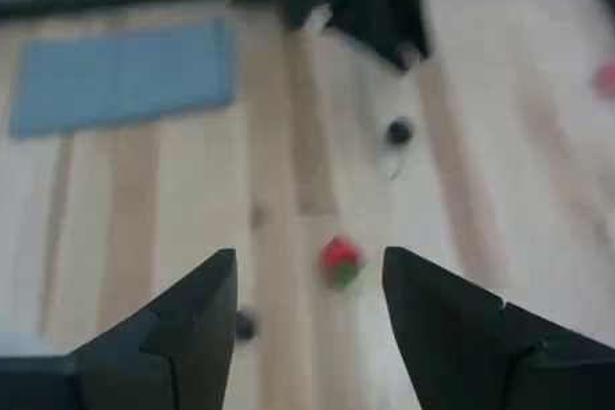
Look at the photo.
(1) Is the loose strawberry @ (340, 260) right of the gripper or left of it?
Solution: Right.
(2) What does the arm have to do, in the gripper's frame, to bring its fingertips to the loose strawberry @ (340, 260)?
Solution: Right by 4.6 centimeters / down by 11.9 centimeters / forward by 20.8 centimeters.
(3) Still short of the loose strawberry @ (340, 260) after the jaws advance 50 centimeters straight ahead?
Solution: no
